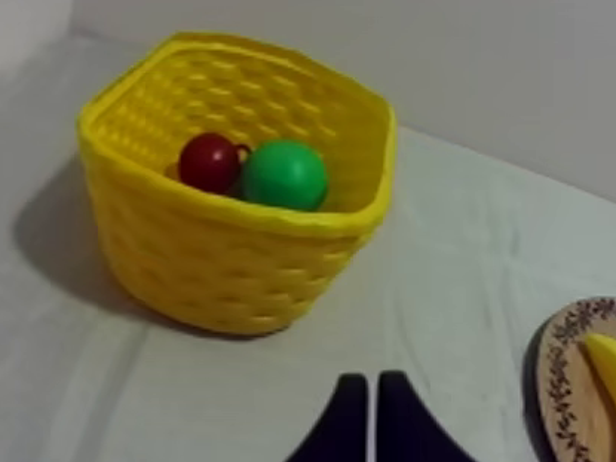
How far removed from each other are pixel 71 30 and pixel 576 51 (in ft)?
2.031

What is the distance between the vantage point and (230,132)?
484mm

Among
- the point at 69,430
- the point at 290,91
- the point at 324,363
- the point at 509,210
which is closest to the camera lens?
the point at 69,430

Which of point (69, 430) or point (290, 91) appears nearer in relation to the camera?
point (69, 430)

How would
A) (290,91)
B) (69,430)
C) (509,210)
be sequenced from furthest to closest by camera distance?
(509,210)
(290,91)
(69,430)

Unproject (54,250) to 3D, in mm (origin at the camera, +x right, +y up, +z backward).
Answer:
(-175, -12, -367)

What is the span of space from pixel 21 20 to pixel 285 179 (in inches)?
14.07

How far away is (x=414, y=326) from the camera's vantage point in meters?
0.416

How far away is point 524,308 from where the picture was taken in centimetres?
46.5

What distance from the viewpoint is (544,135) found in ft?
2.201

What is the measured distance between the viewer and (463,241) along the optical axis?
0.525 metres

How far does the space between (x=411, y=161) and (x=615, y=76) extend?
0.935ft

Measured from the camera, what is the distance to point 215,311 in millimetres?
332

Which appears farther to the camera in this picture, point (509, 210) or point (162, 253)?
point (509, 210)

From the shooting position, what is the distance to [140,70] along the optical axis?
37.9 centimetres

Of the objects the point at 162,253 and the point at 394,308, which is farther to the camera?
the point at 394,308

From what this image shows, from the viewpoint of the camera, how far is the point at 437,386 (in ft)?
1.219

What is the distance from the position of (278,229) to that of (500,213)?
0.374m

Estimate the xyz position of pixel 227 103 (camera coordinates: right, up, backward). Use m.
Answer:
(-0.068, 0.107, -0.472)

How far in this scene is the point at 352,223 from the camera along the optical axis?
29.2cm

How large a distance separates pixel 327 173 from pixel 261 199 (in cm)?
6.6

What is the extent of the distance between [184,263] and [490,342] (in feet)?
0.805

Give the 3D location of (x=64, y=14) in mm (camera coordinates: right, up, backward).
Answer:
(-298, 261, -615)
